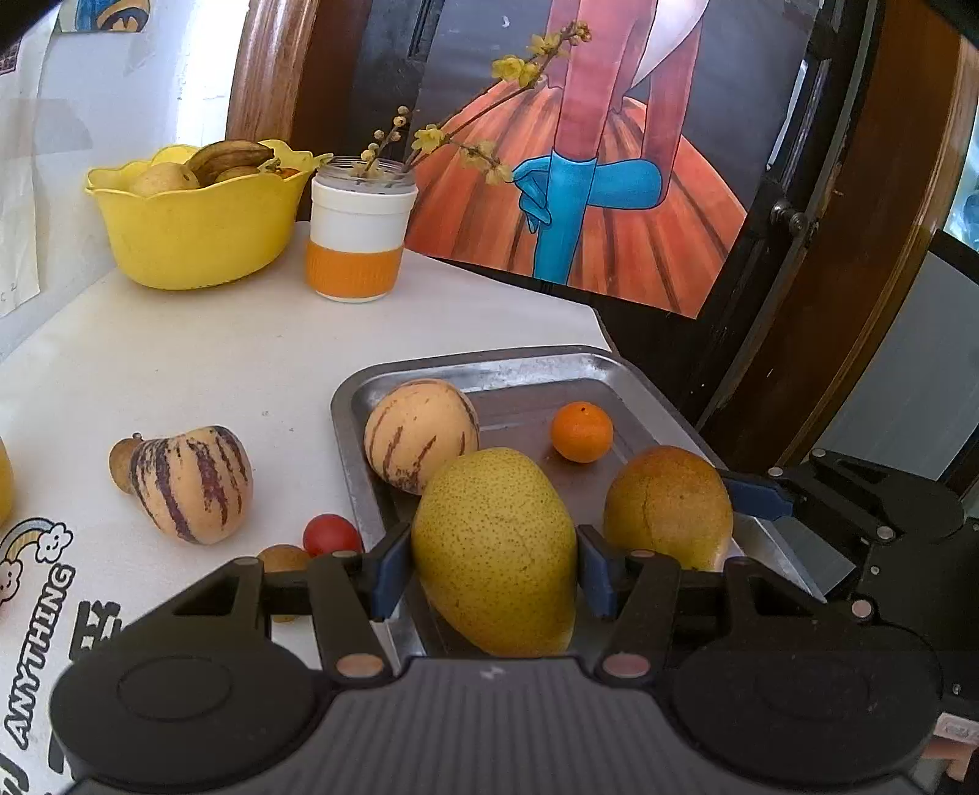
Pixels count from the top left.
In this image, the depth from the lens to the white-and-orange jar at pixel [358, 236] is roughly 29.6 centimeters.
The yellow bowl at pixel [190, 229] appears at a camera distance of 23.5 centimeters.
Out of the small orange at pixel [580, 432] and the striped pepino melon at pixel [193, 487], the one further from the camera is the small orange.
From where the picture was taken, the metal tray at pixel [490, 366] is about 27.7 centimeters away.
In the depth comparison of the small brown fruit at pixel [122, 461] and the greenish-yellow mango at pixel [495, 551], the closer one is the greenish-yellow mango.
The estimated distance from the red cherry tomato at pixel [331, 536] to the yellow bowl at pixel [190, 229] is 23.7 centimeters.
